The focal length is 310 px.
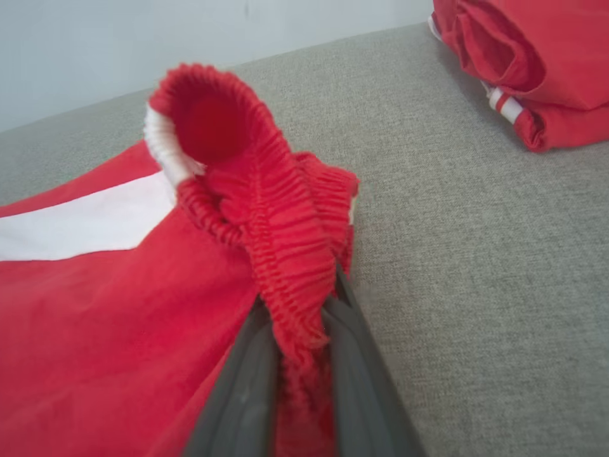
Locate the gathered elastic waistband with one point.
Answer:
[283, 241]

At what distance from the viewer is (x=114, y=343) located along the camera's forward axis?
129 millimetres

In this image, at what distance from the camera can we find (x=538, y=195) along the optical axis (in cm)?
13.7

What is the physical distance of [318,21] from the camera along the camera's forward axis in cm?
39.3

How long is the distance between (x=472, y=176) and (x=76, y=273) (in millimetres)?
198

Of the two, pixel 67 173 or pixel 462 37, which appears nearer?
pixel 462 37

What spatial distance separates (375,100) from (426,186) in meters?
0.08

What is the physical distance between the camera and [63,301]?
14.0 centimetres

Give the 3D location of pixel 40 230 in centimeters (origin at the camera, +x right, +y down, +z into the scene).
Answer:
(-15.1, 0.1, 18.1)

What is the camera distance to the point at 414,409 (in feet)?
0.35

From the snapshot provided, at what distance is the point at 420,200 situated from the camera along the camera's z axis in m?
0.15

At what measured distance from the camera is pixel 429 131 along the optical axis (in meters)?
0.17

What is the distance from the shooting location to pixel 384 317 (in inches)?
4.84

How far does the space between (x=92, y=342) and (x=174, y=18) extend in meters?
0.41

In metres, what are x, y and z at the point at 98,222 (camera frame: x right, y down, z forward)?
(-0.113, -0.003, 0.174)

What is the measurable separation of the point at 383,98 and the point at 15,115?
599 mm

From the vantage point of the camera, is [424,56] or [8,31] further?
[8,31]
